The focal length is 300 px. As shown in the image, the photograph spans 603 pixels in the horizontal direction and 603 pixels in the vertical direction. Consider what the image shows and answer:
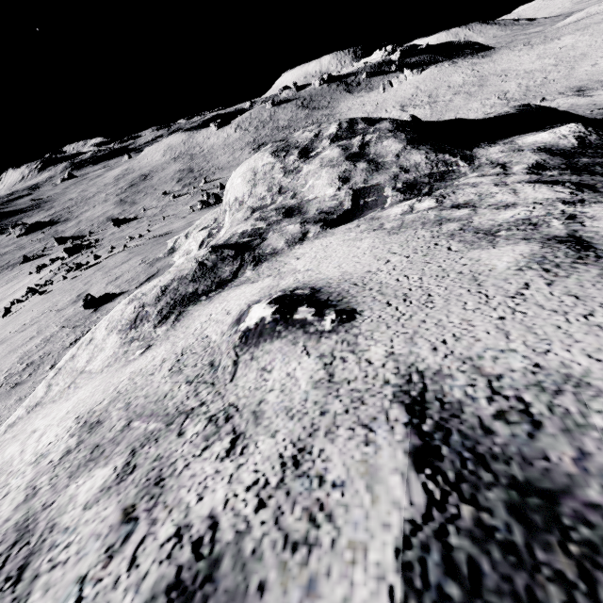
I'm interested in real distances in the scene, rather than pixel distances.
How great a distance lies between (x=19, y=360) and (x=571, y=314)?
7.40m

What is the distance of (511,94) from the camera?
133 ft

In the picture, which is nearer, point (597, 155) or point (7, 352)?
point (597, 155)

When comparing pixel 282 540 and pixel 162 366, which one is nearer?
pixel 282 540

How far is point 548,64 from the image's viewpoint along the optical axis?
42.5m

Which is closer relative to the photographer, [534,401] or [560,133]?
[534,401]

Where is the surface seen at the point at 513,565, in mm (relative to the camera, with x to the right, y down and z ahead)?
(518, 647, 738)

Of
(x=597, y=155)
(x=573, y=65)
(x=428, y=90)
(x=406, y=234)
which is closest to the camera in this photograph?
(x=406, y=234)

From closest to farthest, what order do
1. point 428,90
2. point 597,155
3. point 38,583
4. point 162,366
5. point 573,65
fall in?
point 38,583 < point 162,366 < point 597,155 < point 573,65 < point 428,90

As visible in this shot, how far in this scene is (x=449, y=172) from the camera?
13.7ft

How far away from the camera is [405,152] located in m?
4.85

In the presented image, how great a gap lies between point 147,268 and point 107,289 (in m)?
1.08

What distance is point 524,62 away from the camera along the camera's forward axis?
4772 centimetres

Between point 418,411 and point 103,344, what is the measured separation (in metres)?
3.61

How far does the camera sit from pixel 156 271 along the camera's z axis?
24.8ft

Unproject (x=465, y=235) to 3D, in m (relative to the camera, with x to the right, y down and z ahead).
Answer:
(1.30, -0.53, 2.39)

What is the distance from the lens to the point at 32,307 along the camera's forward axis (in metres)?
10.0

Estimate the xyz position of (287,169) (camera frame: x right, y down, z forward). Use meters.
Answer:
(-0.27, -2.63, 5.99)

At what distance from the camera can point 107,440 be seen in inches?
66.0

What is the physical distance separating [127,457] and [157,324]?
6.69 feet

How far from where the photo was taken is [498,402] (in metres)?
1.12

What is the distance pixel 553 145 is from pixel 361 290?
12.3ft

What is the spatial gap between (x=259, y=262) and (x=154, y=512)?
9.63ft
